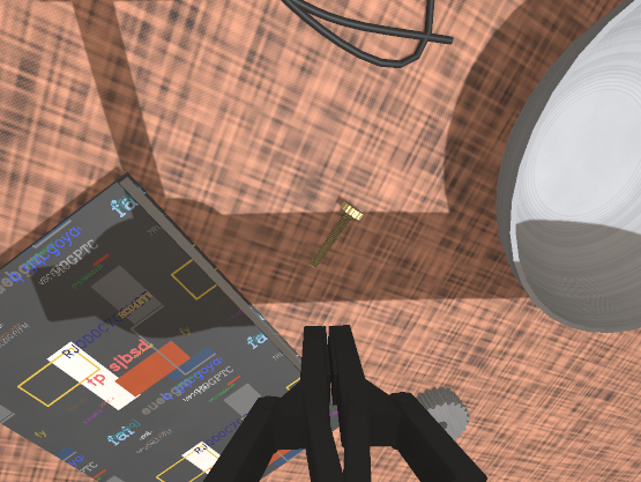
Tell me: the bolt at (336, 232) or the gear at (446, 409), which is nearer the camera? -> That's the bolt.
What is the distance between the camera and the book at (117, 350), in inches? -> I'd say 8.3 in.
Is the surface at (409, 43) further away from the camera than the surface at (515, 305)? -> nope
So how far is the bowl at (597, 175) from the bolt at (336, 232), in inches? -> Roughly 7.1 in in a straight line.
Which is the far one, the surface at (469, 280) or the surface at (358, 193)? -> The surface at (469, 280).
